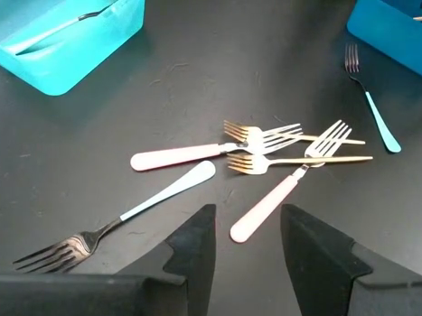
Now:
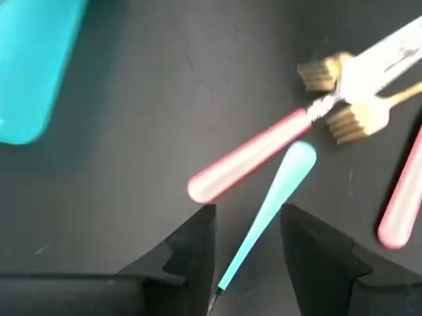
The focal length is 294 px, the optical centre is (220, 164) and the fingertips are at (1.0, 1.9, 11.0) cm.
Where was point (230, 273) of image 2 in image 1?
[133, 212]
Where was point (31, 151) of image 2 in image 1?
[53, 100]
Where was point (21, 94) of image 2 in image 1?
[68, 66]
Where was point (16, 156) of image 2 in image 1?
[42, 100]
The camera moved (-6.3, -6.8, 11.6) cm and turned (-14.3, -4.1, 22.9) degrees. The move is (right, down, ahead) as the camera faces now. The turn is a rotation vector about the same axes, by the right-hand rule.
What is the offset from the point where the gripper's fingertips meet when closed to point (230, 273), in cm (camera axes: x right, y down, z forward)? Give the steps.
In image 1: (133, 212)
Lens distortion: small
Without the rotation = (133, 212) rotated by (14.3, 4.1, -22.9) degrees = (167, 165)
Parallax in y = 165 - 273 = -108 px
Pixels from centre = 165 - 164 = 1 px
Depth = (focal length · move down - pixels from centre · move ahead) / parallax = (294 · (-6.8) - 1 · 11.6) / (-108) = (-1999.2 - 11.6) / (-108) = -2010.8 / (-108) = 18.6 cm
Right of the camera = (x - centre x) · depth / focal length = (230 - 220) · 18.6 / 294 = 0.6 cm
Down from the camera = (y - centre y) · depth / focal length = (273 - 164) · 18.6 / 294 = 6.9 cm
Offset = (right, down, depth) - fingertips = (0.6, 6.9, 18.6) - (1.0, 1.9, 11.0) = (-0.4, 5.0, 7.6) cm
Between the fingers? no
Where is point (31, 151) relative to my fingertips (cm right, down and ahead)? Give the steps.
In image 1: (53, 100)
Lens distortion: small
Without the rotation = (53, 100) rotated by (14.3, 4.1, -22.9) degrees = (44, 94)
Parallax in y = 94 - 151 = -57 px
Pixels from centre = 94 - 164 = -70 px
Depth = (focal length · move down - pixels from centre · move ahead) / parallax = (294 · (-6.8) - (-70) · 11.6) / (-57) = (-1999.2 - (-812)) / (-57) = -1187.2 / (-57) = 20.8 cm
Right of the camera ≈ -13.5 cm
Down from the camera ≈ -1.0 cm
Offset = (right, down, depth) - fingertips = (-13.5, -1.0, 20.8) - (1.0, 1.9, 11.0) = (-14.5, -2.9, 9.8) cm
Between the fingers? no
